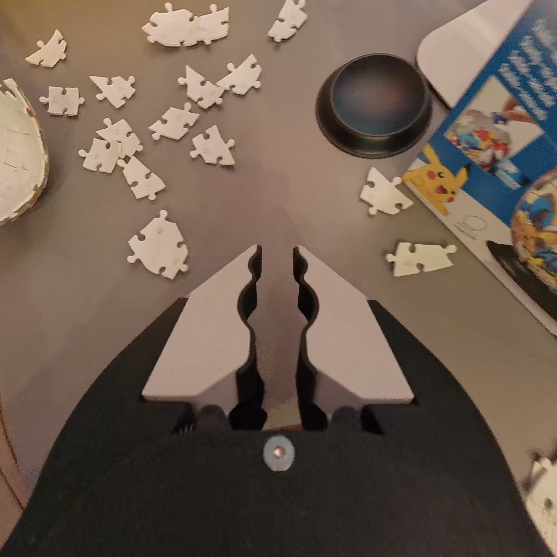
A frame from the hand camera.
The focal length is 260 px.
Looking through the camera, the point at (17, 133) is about 0.211 m away.
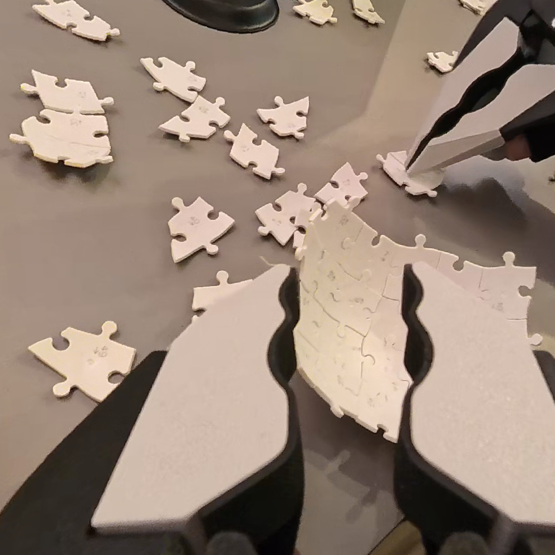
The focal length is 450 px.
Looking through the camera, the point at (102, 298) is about 0.211 m away.
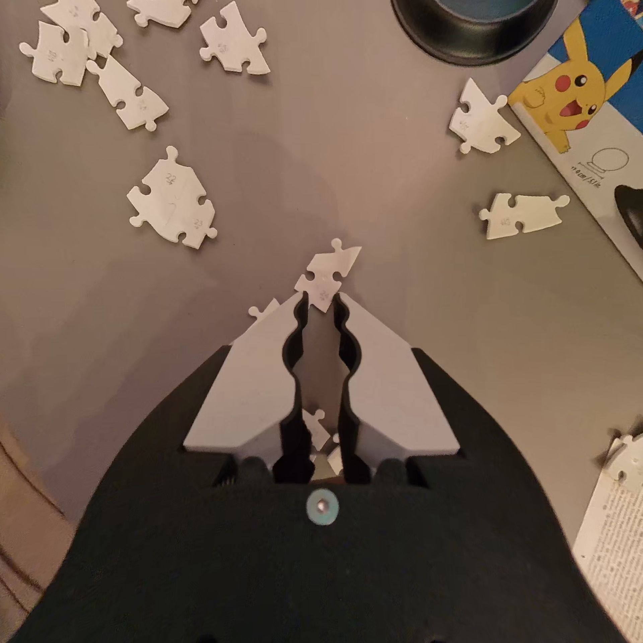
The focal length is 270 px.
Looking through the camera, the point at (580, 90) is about 0.119 m away.
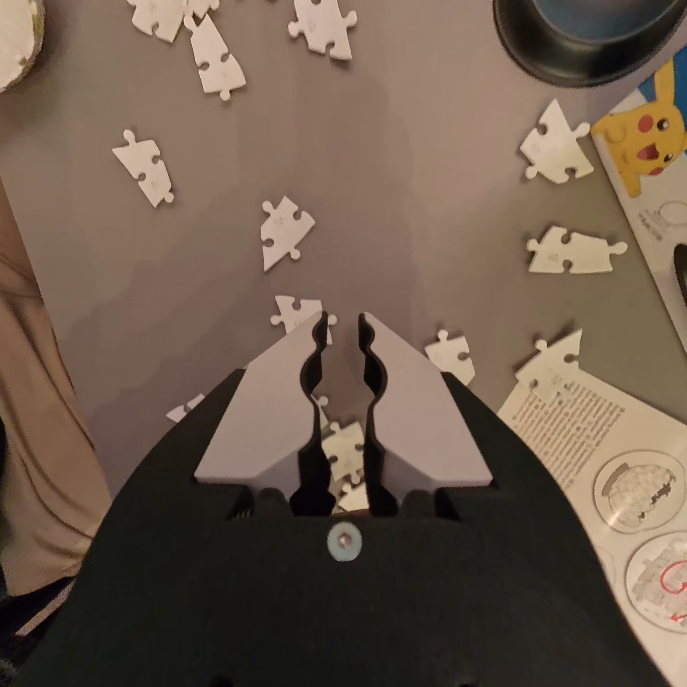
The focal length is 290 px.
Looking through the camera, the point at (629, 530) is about 0.166 m away.
